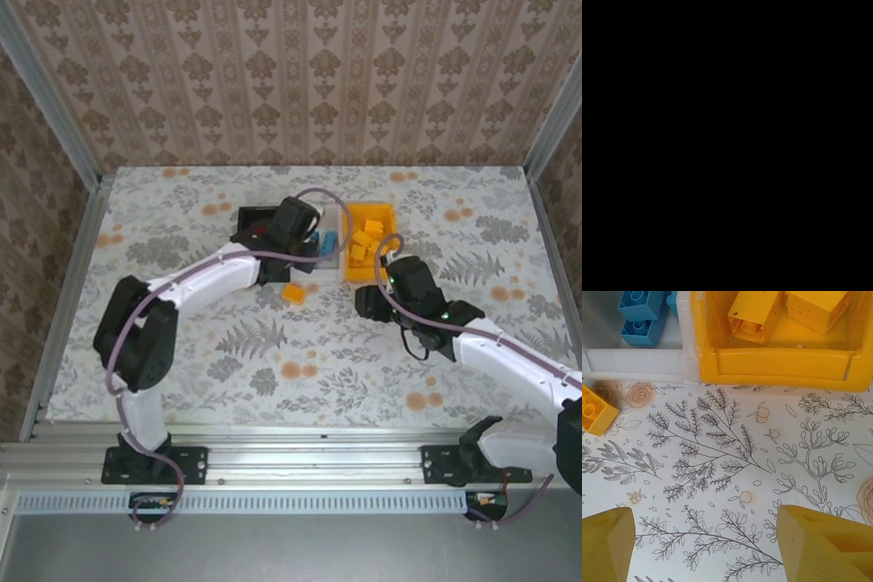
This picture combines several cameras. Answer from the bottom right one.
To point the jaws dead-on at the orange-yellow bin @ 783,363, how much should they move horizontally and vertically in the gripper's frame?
56 mm right and 27 mm up should do it.
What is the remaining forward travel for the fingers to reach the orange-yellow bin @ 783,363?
Approx. 116 mm.
